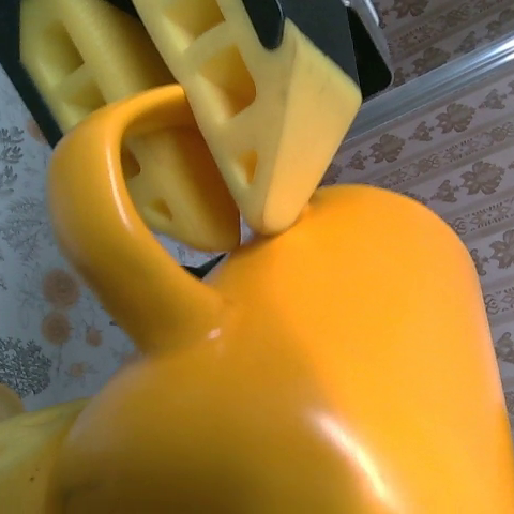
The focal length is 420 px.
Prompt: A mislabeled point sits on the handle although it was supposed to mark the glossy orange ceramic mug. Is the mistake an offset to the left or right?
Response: Left.

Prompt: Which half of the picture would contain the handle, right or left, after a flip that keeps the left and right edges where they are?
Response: Left.

